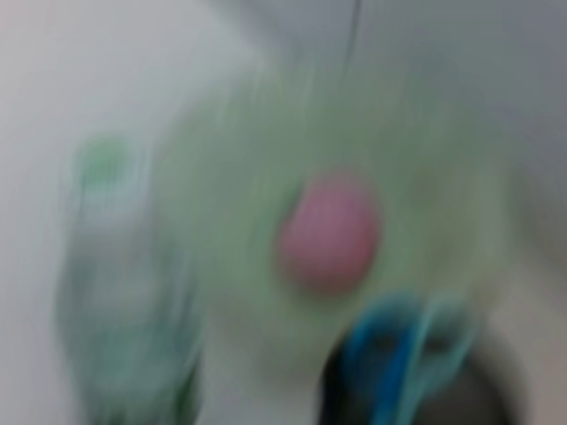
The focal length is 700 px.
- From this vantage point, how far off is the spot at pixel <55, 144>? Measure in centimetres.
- ~55.4cm.
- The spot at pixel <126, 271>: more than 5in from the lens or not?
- Yes.
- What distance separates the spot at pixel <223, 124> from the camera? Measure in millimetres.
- ~495mm.
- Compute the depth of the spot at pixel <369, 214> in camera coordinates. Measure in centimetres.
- ~45.6cm.
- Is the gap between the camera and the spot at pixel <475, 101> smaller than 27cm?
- No.
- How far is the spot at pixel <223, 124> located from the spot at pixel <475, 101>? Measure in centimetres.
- ~17.1cm.
